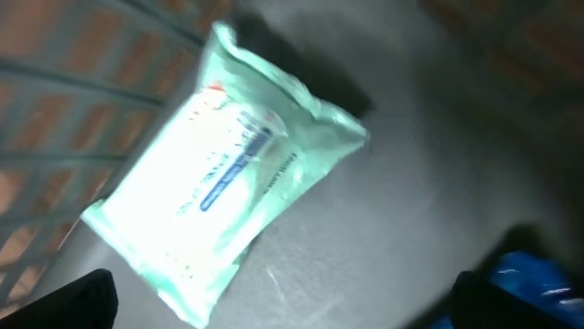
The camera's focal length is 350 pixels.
Q: distance point (15, 157) and point (88, 124)
A: 6 millimetres
B: 3 millimetres
C: 29 millimetres
D: 13 millimetres
A: C
Q: What is the distance between the camera and point (274, 276)?
A: 126 millimetres
B: 195 millimetres
A: B
Q: What is the depth value of point (509, 184)?
A: 775 millimetres
B: 365 millimetres
C: 171 millimetres
A: C
Q: Range to point (120, 100)?
A: 229 millimetres
B: 149 millimetres
A: B
Q: What's the camera-distance offset of point (290, 321) beyond point (538, 277)?
A: 19 millimetres
B: 32 millimetres
A: B
Q: I need the actual distance from point (509, 184) to point (274, 276), not the on-screen one.
A: 191 millimetres
B: 129 millimetres
A: B
Q: i need the depth for point (15, 157)
A: 62 millimetres
B: 127 millimetres
C: 258 millimetres
A: B
